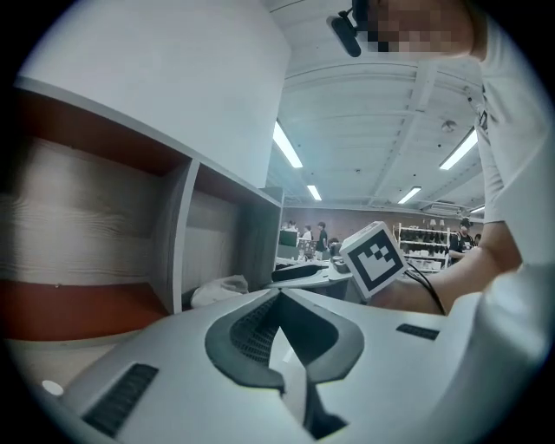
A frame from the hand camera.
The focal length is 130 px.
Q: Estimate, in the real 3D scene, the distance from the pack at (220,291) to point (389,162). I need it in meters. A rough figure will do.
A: 3.14 m
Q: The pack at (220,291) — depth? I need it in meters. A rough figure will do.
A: 0.24 m
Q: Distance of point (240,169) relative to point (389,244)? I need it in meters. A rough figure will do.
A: 0.40 m
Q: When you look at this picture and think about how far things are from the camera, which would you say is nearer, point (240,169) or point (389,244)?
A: Point (389,244)
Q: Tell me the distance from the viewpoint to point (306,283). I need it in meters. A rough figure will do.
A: 0.16 m
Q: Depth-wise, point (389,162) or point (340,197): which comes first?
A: Point (389,162)
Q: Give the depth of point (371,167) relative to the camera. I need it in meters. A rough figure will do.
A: 2.39 m
